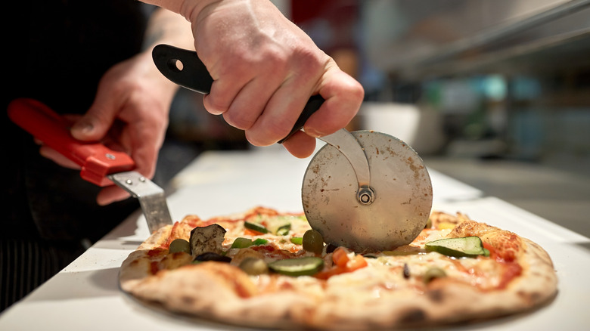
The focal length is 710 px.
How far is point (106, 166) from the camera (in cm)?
64.0
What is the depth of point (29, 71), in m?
0.735
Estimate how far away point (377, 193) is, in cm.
56.1
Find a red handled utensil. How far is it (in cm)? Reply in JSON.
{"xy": [91, 159], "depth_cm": 64.4}
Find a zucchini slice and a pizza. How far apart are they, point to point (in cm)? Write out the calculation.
Zucchini slice: pixel (458, 247), depth ≈ 52.6 cm
Pizza: pixel (334, 276), depth ≈ 48.1 cm
Difference across the image ≈ 9.6 cm
Depth difference = 52.6 − 48.1 = 4.5 cm
Distance = √(difference across the image² + depth difference²) = √(9.6² + 4.5²) = 10.6 cm
